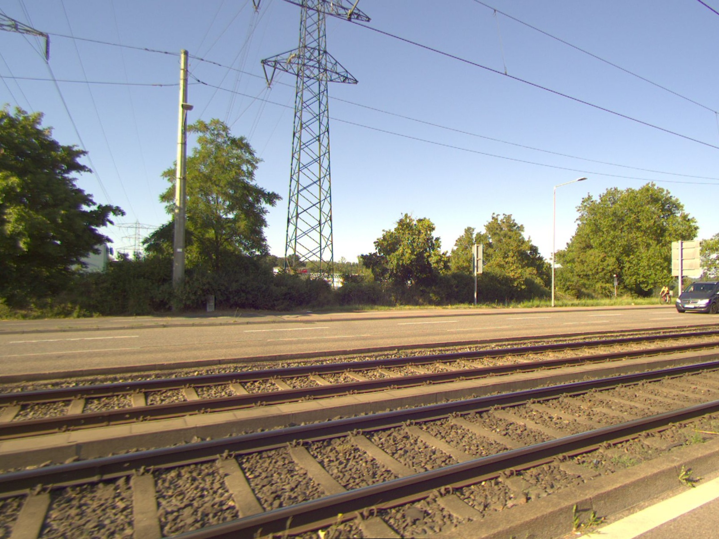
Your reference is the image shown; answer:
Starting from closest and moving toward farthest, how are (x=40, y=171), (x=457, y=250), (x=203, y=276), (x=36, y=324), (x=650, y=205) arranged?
(x=36, y=324), (x=40, y=171), (x=203, y=276), (x=457, y=250), (x=650, y=205)

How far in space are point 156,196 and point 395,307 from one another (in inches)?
563

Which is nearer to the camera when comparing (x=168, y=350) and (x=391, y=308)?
(x=168, y=350)

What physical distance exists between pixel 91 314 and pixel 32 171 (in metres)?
5.49

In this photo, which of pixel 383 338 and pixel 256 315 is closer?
pixel 383 338

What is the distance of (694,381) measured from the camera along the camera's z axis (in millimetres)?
7053

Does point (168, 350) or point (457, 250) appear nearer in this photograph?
point (168, 350)

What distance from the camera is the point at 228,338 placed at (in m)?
11.4

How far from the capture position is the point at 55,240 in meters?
17.3

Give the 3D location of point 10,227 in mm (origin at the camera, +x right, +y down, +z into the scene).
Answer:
(-11962, -1396, 15919)

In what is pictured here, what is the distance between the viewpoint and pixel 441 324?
15.4 meters

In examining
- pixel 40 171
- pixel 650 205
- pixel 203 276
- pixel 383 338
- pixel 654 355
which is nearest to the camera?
pixel 654 355

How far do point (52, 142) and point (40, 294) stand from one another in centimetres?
596

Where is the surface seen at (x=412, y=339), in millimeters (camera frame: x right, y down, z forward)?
(1340, 1693, 11047)

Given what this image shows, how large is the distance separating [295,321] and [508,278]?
21.5 meters

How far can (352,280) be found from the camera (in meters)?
25.9

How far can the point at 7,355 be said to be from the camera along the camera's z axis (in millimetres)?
8926

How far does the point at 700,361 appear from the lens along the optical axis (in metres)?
8.13

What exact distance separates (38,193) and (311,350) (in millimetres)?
13465

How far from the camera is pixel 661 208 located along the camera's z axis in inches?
2352

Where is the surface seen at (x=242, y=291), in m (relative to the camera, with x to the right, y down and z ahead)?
(-5.56, 1.00, 21.42)

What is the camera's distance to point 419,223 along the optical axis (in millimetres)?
27182

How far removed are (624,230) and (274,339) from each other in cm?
6375
